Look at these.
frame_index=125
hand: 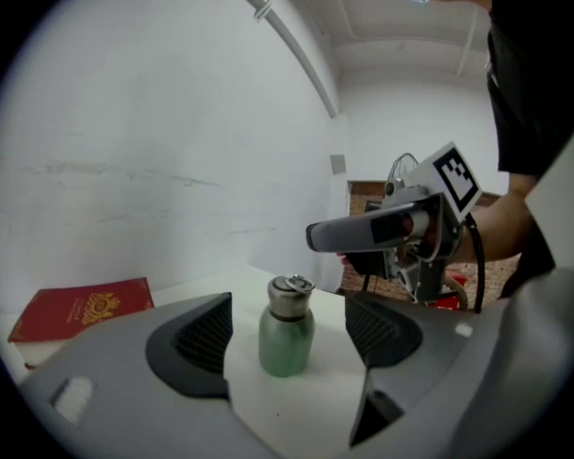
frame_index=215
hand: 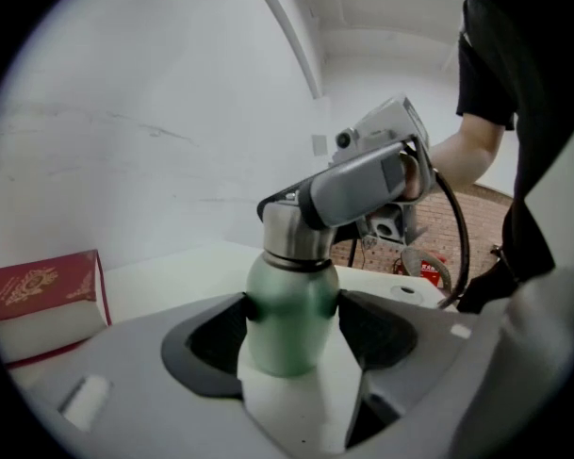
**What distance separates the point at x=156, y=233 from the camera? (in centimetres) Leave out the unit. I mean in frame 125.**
27.4

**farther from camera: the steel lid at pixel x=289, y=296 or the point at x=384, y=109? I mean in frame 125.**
point at x=384, y=109

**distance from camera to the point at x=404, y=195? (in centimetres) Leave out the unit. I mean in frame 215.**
10.1

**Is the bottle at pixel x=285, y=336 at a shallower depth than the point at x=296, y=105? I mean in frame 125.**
yes

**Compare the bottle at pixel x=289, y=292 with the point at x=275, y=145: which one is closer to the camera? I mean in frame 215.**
bottle at pixel x=289, y=292

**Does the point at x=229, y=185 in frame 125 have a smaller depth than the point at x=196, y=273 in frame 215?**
no

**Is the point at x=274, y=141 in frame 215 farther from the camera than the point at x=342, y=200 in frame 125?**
no

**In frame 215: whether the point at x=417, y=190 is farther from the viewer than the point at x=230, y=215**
no

